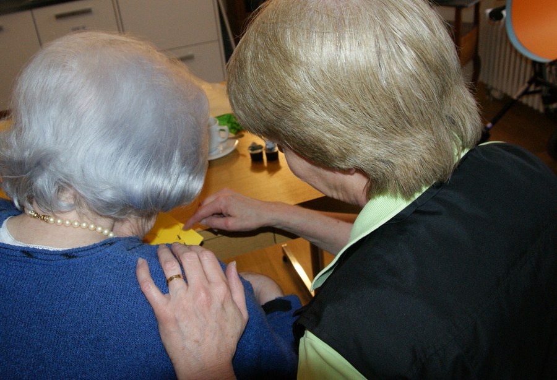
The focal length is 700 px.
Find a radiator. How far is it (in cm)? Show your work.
Position in the image: (503, 64)
Opposite edges: (483, 15), (539, 111)
Apparent size = √((539 − 483)² + (111 − 15)²) = 111 px
Physical size ≈ 45.1 cm
Distance = focal length × physical size ÷ apparent size = 700 × 45.1 ÷ 111 = 284.4 cm
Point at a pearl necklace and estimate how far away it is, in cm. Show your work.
Position in the image: (70, 223)
Opposite edges: (25, 213), (115, 235)
Apparent size = √((115 − 25)² + (235 − 213)²) = 93 px
Physical size ≈ 13.7 cm
Distance = focal length × physical size ÷ apparent size = 700 × 13.7 ÷ 93 = 103.1 cm
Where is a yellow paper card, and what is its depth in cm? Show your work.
Position in the image: (171, 232)
Opposite edges: (151, 229), (202, 237)
Apparent size = √((202 − 151)² + (237 − 229)²) = 52 px
Physical size ≈ 9.7 cm
Distance = focal length × physical size ÷ apparent size = 700 × 9.7 ÷ 52 = 130.6 cm
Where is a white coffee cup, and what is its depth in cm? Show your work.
Position in the image: (216, 133)
Opposite edges: (216, 119), (216, 150)
Apparent size = 150 − 119 = 31 px
Physical size ≈ 6.7 cm
Distance = focal length × physical size ÷ apparent size = 700 × 6.7 ÷ 31 = 151.3 cm
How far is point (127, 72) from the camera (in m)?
0.994
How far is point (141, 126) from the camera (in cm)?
99.1
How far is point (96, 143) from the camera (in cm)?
97.2
